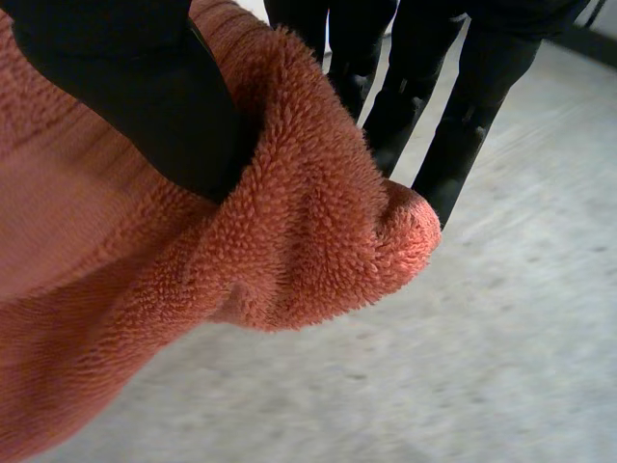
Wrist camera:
Q1. Report the depth value at the spot at (x=561, y=233).
A1. The camera's distance to the spot at (x=561, y=233) comes out to 26.9 in.

Q2. What's the distance to the spot at (x=312, y=422) from the camera position?
A2. From the lens, the spot at (x=312, y=422) is about 18.7 in away.

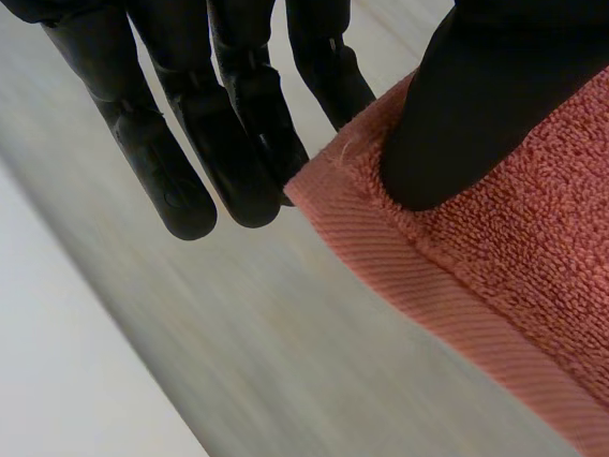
Q3. Report the depth value at the spot at (x=166, y=259).
A3. The camera's distance to the spot at (x=166, y=259) comes out to 22.3 in.

Q4. What's the distance to the spot at (x=286, y=303) from the camera position?
A4. From the lens, the spot at (x=286, y=303) is about 21.5 in away.

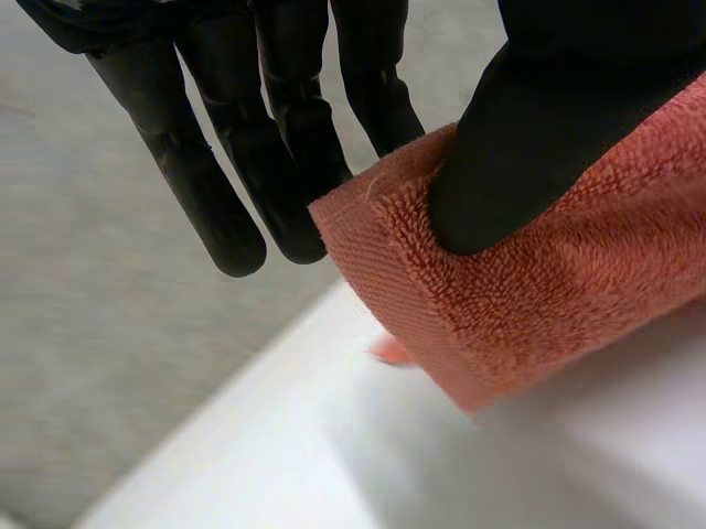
Q5. Report the depth value at the spot at (x=334, y=49).
A5. The camera's distance to the spot at (x=334, y=49) comes out to 21.7 in.

Q6. What's the distance to the spot at (x=354, y=387) from the camera position?
A6. From the lens, the spot at (x=354, y=387) is about 13.0 in away.

